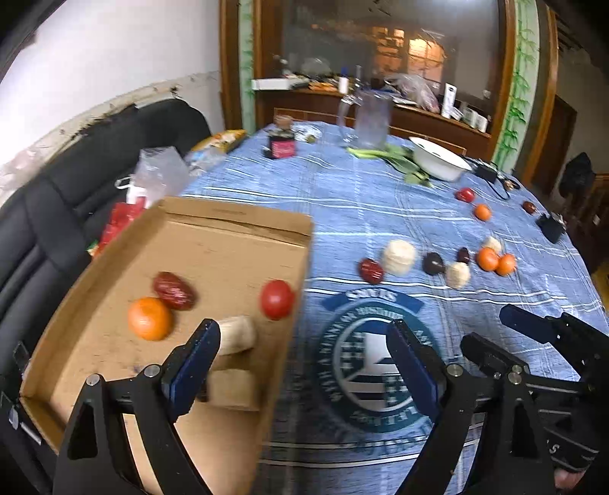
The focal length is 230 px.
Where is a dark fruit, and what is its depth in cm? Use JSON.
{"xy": [432, 262], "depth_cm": 23.2}
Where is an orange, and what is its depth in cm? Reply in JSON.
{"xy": [149, 316], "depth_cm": 14.5}
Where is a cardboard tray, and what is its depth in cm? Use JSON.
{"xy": [227, 248], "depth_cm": 25.0}
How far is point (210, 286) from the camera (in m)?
0.21
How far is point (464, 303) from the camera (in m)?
0.21
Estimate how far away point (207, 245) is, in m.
0.25
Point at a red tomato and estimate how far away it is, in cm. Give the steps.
Position in the image: (278, 294)
Opposite edges: (277, 280), (277, 319)
Apparent size = 319 - 280 = 39 px
Real size ≈ 3.2 cm
Depth = focal length × real size / apparent size = 230 × 3.2 / 39 = 18.9 cm
